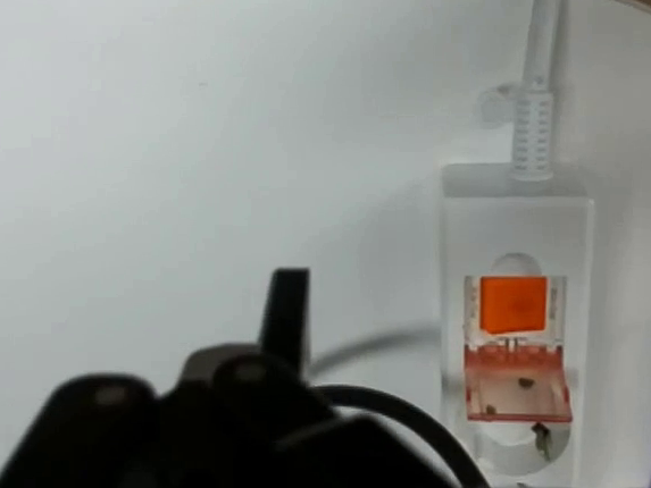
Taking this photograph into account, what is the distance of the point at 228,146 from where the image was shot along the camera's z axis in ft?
1.004

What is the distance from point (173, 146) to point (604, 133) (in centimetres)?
15.5

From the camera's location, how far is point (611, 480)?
340 mm

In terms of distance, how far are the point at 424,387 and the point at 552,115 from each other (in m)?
0.123

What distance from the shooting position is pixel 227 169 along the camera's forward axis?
309 mm

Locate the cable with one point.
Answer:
(541, 39)

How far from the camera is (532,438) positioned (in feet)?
0.958

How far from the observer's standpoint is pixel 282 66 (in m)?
0.293

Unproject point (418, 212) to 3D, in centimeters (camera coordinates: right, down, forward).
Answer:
(3.4, -1.2, 30.6)

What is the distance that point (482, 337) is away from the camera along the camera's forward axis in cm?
27.8

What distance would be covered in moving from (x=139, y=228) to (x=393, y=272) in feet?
0.325

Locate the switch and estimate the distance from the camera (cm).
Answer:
(512, 304), 27.2 cm

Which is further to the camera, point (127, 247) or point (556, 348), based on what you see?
point (127, 247)

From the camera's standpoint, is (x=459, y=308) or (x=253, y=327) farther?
(x=253, y=327)

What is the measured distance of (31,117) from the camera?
12.25 inches

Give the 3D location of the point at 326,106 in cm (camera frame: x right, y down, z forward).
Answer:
(0.0, -4.9, 29.6)

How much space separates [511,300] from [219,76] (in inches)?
5.06

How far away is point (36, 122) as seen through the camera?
0.312m

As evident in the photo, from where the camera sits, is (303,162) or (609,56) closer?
(609,56)
